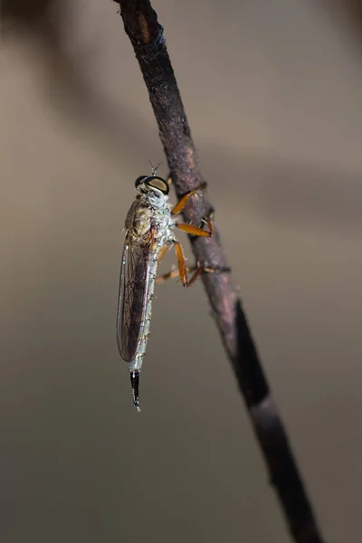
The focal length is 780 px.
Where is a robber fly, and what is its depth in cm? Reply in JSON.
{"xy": [146, 262], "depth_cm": 6.6}
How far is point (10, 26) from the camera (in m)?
0.087
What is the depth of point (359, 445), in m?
0.086
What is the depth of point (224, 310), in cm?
4.8
